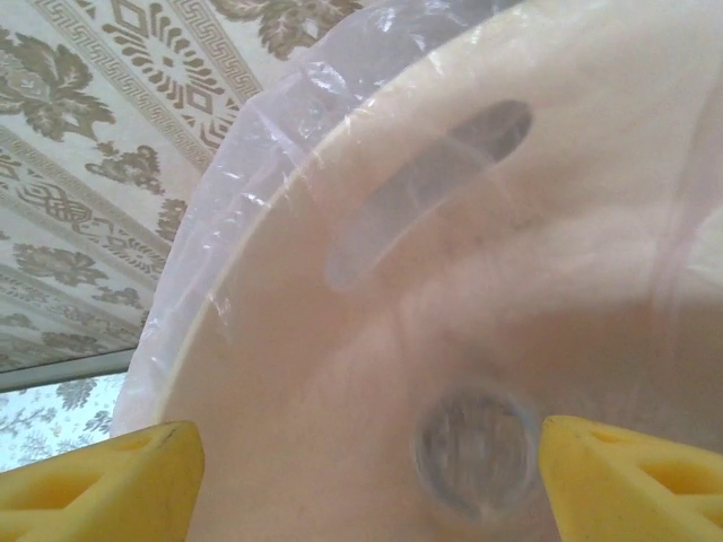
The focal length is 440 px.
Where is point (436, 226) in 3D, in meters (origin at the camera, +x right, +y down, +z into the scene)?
(0.026, -0.016, 0.162)

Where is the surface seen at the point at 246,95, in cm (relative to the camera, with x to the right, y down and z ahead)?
(-6.0, -9.0, 22.5)

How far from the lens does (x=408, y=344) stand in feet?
0.641

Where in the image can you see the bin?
[339, 373]

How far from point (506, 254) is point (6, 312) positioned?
1.592 ft

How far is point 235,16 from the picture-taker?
0.619ft

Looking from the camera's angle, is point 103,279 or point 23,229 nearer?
point 23,229

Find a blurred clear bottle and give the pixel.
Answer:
(475, 452)

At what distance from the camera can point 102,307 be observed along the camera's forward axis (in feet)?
1.426

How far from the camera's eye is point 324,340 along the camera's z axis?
6.09 inches

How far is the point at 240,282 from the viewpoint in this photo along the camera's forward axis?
0.114m

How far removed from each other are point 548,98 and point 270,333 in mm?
112

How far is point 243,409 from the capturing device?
12.5 centimetres

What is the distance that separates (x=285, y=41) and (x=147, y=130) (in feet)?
0.319

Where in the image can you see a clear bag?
(226, 203)

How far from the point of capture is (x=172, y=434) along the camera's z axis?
0.082 metres

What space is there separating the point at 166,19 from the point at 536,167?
0.546 feet

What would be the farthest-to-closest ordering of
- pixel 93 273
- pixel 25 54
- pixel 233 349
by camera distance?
pixel 93 273, pixel 25 54, pixel 233 349

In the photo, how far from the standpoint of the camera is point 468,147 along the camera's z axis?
14.3 centimetres

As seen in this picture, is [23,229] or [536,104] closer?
[536,104]
